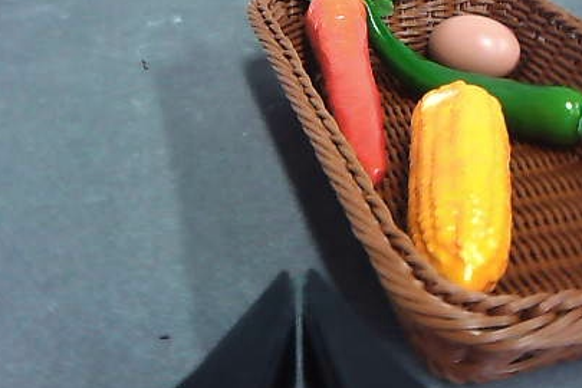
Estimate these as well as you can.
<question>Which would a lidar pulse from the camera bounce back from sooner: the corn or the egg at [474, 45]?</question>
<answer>The corn</answer>
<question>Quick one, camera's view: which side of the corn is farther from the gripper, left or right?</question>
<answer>Right</answer>
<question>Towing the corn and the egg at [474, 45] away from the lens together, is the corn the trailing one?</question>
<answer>Yes</answer>
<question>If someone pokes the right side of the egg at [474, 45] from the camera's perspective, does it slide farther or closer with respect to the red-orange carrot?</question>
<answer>Closer</answer>
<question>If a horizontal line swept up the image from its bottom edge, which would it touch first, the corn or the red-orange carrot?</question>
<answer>The corn</answer>
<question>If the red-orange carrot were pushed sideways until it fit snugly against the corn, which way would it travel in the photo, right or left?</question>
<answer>Right</answer>
